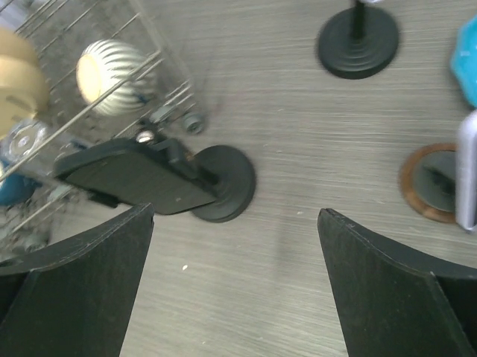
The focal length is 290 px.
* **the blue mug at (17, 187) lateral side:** Left.
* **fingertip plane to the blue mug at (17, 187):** 17.7 centimetres.
